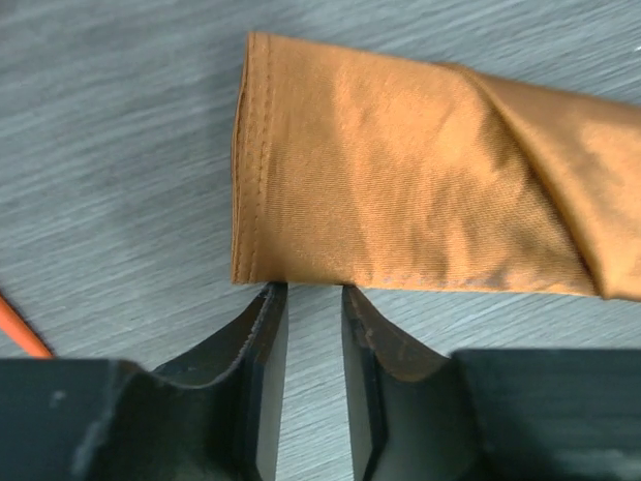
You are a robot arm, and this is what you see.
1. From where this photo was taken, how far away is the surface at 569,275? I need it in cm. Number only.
17
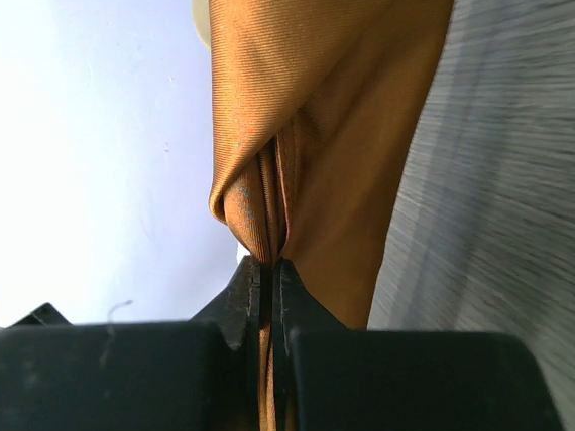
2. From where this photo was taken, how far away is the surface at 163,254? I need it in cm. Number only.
81
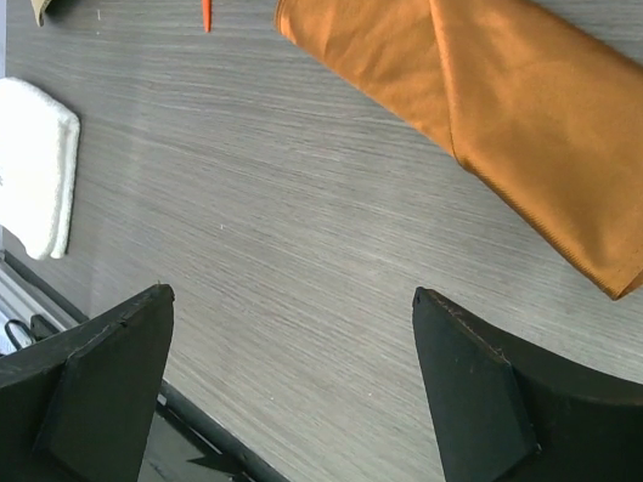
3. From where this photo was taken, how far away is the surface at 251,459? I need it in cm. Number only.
41
